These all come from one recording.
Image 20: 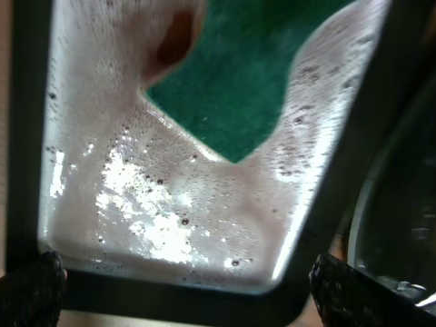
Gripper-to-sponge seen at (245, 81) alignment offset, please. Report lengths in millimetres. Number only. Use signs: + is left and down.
[-29, -44]

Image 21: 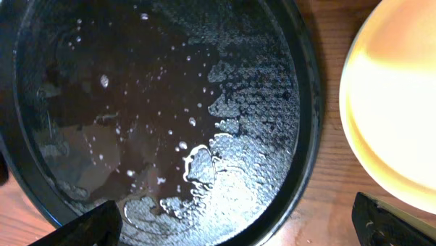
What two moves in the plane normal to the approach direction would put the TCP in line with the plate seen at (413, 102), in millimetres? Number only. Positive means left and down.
[-144, -15]

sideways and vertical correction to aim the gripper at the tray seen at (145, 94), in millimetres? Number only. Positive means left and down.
[86, -5]

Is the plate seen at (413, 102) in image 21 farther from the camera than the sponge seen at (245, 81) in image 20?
Yes

